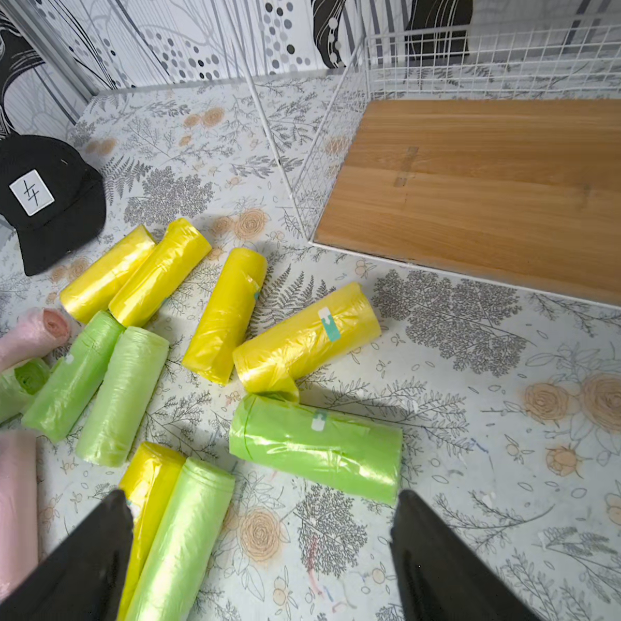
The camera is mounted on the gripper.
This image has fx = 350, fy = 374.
**Question:** Calling sorted(objects, key=lambda o: o.y) on pixel coordinates with y pointing down, which is last, the labelled yellow roll at pixel (219, 335) or the light green roll at pixel (178, 559)?
**Answer:** the light green roll

**Question:** Suppose the labelled green roll at pixel (60, 402) is pushed on its left side, camera view. Does it slide toward the labelled yellow roll at pixel (219, 335)?
**Answer:** yes

**Question:** Would a line sliding down from the top of the photo reach the light green roll at pixel (178, 559) before the labelled yellow roll at pixel (219, 335)?
**Answer:** no

**Question:** Suppose two copies of the labelled green roll at pixel (60, 402) slid sideways at the same speed in opposite directions. Which way, right or left, is the one that exits the photo first going?
**Answer:** left

**Question:** Would you be wrong to say the light green roll at pixel (178, 559) is in neither the centre nor the left of the picture?
**Answer:** yes

